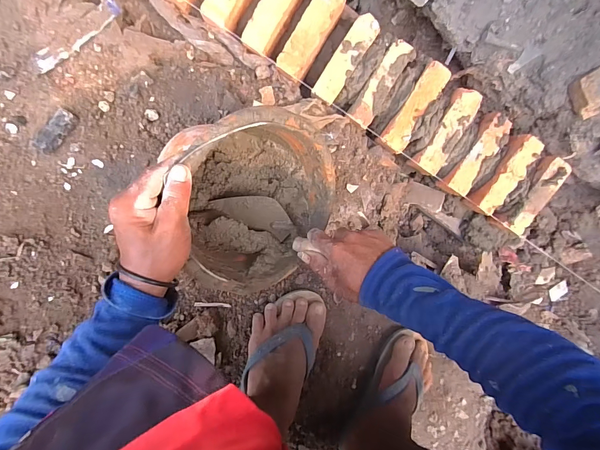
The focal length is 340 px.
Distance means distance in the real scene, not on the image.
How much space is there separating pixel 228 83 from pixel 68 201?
0.317 m

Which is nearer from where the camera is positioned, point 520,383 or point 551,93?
point 520,383

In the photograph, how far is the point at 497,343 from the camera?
1.050ft

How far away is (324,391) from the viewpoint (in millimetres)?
613

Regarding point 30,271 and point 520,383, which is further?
point 30,271

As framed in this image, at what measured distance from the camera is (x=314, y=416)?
0.617 metres

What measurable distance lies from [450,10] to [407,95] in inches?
6.51

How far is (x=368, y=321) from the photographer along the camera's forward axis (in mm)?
625

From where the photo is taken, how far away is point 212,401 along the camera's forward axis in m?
0.196

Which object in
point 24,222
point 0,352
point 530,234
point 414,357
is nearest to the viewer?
point 0,352

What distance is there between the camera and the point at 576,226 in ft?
2.912

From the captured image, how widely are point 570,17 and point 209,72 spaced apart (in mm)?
622

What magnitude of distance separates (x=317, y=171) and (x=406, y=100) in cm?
22.6

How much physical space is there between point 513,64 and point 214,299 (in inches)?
27.11

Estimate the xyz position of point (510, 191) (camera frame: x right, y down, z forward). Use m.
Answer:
(0.403, -0.063, 0.630)

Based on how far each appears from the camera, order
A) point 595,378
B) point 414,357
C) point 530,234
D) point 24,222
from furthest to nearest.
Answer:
point 530,234 → point 414,357 → point 24,222 → point 595,378

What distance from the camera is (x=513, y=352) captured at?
12.25 inches

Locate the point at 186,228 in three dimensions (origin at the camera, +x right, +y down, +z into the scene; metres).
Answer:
(-0.110, 0.003, 0.338)

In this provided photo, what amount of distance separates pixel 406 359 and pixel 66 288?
1.794 ft

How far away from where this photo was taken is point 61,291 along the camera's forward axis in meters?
0.512

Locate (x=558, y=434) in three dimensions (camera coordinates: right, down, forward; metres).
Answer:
(0.221, 0.179, 0.278)

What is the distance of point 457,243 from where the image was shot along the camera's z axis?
88.4cm
